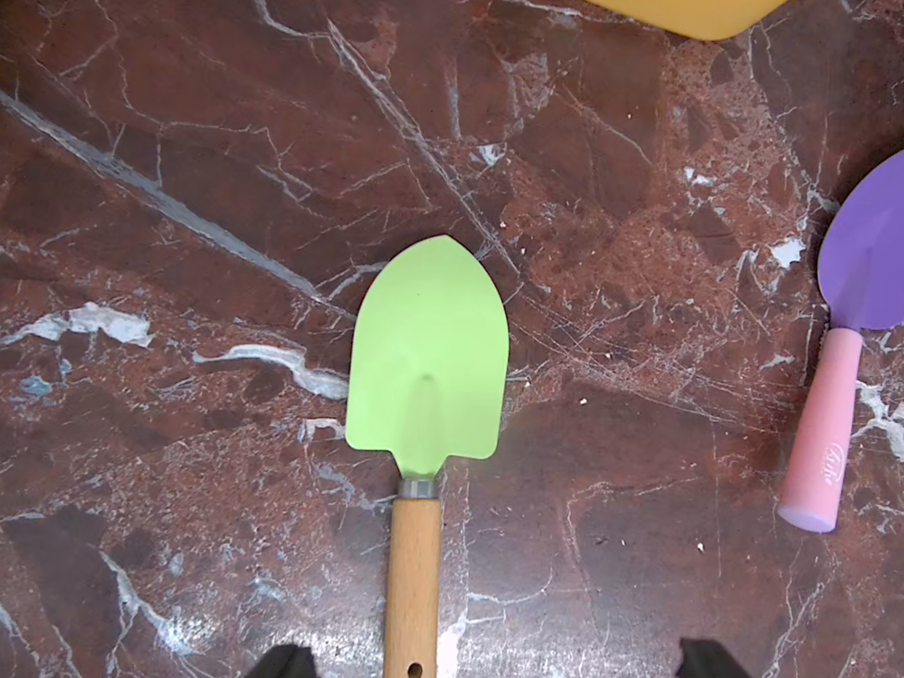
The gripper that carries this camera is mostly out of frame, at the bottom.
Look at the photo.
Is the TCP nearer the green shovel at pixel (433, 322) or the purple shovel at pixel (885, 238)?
the green shovel
